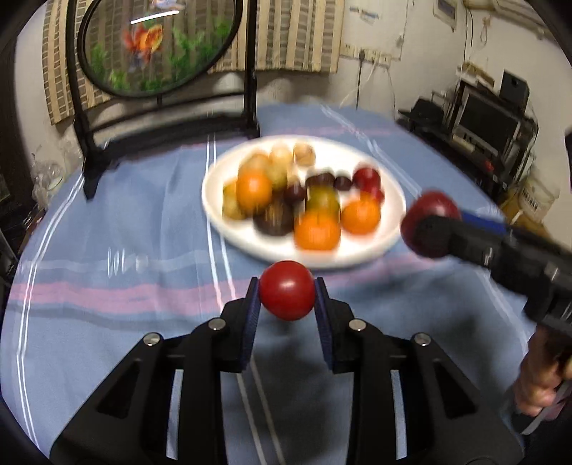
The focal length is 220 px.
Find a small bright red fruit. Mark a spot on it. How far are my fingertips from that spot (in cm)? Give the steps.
Where the fingertips would meet: pixel (285, 284), depth ~ 13.1 cm
Small bright red fruit: pixel (287, 290), depth ~ 10.4 cm
Forward = object depth - fingertip depth = 10.4 - 13.1 = -2.7 cm
Right of the fingertips ~ 0.1 cm
Down from the fingertips ~ -0.4 cm
Total distance = sqrt(forward**2 + right**2 + down**2) = sqrt((-2.7)**2 + 0.1**2 + (-0.4)**2) = 2.7 cm
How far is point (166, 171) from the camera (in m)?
0.315
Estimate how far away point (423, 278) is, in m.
0.201
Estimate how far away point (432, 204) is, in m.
0.096
